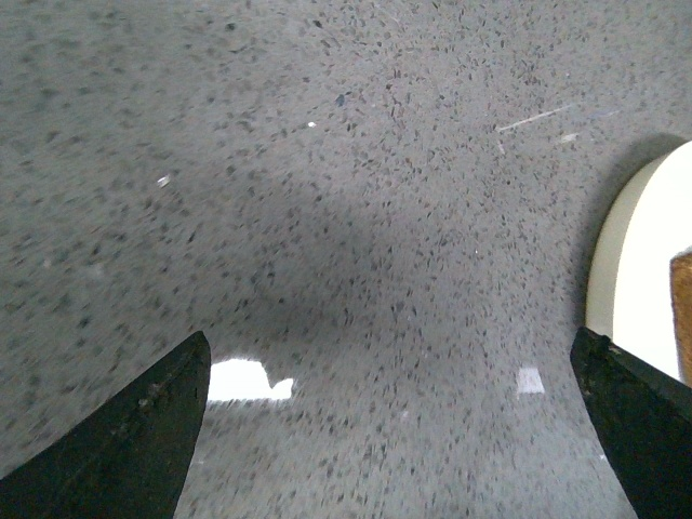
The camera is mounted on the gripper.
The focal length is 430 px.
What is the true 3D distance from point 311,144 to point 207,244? Approx. 0.047 meters
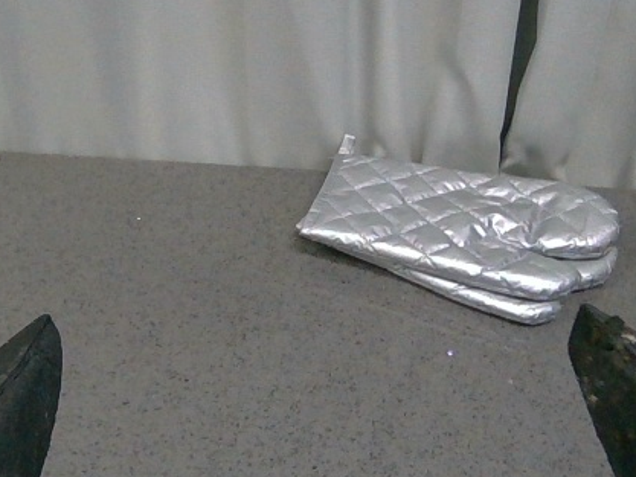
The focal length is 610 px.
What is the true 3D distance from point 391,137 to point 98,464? Approx. 0.425 meters
